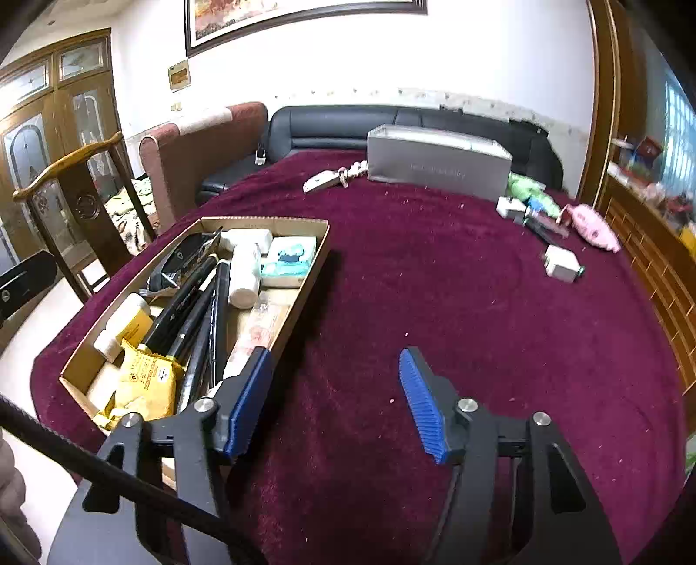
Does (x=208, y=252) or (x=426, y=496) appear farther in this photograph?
(x=208, y=252)

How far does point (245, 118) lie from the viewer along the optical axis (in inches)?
56.10

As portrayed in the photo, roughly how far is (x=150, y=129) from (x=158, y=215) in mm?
1701

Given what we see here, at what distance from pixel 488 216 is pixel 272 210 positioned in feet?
1.241

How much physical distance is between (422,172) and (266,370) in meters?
0.488

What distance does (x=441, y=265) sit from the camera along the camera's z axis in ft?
1.011

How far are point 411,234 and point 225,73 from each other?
2.149 m

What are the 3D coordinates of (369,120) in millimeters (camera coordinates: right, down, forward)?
(195, -933, 1298)

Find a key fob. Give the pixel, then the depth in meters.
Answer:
(322, 181), 0.487 meters

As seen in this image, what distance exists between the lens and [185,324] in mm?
224

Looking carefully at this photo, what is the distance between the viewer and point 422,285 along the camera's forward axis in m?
0.283

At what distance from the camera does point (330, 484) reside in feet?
0.460

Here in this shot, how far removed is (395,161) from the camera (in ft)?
1.557

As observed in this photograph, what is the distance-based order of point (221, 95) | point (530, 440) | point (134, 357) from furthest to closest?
1. point (221, 95)
2. point (134, 357)
3. point (530, 440)

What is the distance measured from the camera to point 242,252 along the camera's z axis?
0.924 ft

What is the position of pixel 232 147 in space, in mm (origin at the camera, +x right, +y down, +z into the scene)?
(-632, -856, 1427)

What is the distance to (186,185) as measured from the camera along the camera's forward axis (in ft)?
3.968

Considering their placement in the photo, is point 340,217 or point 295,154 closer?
point 340,217

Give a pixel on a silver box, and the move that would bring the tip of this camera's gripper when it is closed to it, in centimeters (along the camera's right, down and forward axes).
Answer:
(435, 161), offset (19.0, -27.1, 31.4)

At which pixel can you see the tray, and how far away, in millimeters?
[320, 254], 283 millimeters
